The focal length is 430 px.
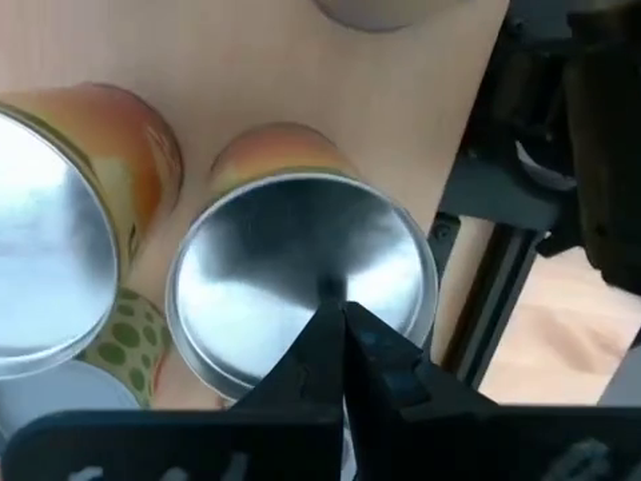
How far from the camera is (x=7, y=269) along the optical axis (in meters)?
0.093

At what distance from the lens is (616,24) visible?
9.9 centimetres

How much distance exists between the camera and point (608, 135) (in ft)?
0.356

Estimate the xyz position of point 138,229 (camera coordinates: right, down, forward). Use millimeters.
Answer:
(-50, -3, 117)

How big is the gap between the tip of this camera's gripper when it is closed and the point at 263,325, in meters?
0.021

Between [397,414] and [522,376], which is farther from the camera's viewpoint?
[522,376]

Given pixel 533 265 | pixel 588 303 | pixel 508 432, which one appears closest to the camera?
pixel 508 432

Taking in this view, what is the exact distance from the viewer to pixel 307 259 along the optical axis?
10.8 centimetres

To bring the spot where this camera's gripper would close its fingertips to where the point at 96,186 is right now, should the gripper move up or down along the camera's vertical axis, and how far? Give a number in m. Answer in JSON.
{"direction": "up", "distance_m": 0.031}

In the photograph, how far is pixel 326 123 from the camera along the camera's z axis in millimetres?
189

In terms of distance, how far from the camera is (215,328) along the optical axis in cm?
11.1

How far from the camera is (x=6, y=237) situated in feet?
0.297

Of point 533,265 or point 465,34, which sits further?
point 533,265

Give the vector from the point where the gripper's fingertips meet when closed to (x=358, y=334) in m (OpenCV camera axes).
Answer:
(0.001, -0.001, -0.025)

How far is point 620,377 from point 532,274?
125mm

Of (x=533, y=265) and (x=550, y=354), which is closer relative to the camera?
(x=533, y=265)

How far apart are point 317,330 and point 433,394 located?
3.0 cm

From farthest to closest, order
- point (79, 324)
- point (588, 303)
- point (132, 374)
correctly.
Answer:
point (588, 303) > point (132, 374) > point (79, 324)

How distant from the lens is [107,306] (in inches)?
3.89

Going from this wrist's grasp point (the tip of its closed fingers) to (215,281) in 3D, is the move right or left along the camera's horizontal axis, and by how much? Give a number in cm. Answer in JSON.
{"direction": "left", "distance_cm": 3.3}

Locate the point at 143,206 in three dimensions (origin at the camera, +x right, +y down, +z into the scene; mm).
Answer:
(-51, -10, 122)

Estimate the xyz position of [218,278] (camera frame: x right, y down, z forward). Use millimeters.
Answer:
(-26, 10, 108)

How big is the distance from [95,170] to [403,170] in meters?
0.139

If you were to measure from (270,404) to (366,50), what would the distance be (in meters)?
0.161

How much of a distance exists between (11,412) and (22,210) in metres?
0.113

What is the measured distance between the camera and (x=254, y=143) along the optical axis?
15.3 cm

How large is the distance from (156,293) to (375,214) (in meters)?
0.145
